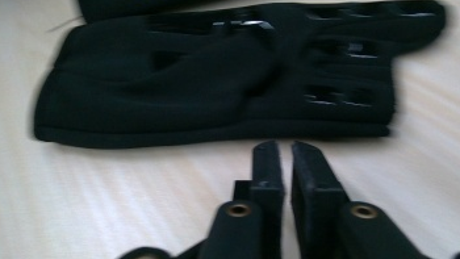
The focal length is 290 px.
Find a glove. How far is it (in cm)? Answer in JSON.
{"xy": [268, 70], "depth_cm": 14.0}
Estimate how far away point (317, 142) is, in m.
0.139
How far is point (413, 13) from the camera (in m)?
0.152
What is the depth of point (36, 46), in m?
0.199
